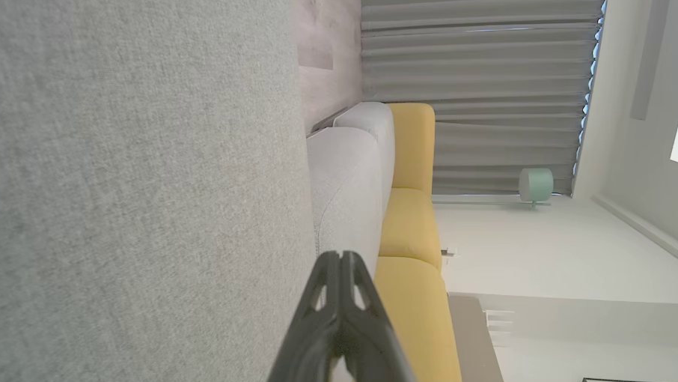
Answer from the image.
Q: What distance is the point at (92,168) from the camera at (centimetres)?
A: 12.7 cm
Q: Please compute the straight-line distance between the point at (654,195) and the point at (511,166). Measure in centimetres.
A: 116.6 cm
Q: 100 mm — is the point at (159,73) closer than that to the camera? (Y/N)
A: N
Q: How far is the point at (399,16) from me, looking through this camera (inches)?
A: 135.2 in
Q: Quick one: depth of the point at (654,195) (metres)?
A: 2.791 m
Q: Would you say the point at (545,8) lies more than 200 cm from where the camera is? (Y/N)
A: Y
